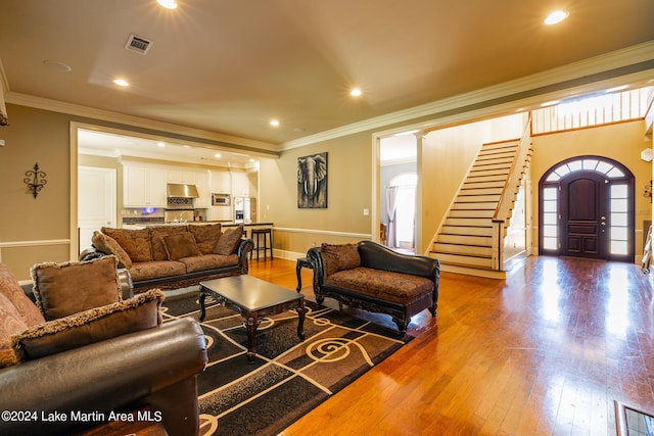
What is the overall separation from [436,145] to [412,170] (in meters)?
3.16

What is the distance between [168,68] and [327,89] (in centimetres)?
191

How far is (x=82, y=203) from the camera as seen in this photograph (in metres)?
7.07

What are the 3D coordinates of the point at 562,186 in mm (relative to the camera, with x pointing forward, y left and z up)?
(7531, -6090, 819)

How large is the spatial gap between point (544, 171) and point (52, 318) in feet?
32.1

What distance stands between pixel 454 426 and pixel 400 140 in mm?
6573

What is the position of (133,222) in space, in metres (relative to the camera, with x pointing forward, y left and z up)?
(7.82, 5.20, -0.11)

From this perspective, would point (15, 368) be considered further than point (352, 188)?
No

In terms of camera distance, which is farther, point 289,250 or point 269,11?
point 289,250

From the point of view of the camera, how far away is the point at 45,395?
32.2 inches

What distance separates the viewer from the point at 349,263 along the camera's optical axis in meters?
3.59

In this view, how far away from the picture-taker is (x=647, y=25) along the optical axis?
8.41ft

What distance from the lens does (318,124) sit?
18.0ft

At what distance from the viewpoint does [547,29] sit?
2.60 m

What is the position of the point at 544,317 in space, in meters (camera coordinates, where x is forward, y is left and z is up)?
(3.24, -2.42, -1.10)

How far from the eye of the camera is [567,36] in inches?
107

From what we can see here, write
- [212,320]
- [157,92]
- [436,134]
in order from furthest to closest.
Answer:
[436,134], [157,92], [212,320]

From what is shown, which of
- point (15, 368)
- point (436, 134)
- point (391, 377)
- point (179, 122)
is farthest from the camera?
point (436, 134)

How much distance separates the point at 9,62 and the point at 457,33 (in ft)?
15.4

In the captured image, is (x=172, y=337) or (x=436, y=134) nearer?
(x=172, y=337)

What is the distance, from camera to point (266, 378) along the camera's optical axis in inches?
81.1

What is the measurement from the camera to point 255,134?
6.16 meters

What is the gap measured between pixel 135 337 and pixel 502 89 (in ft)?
15.0
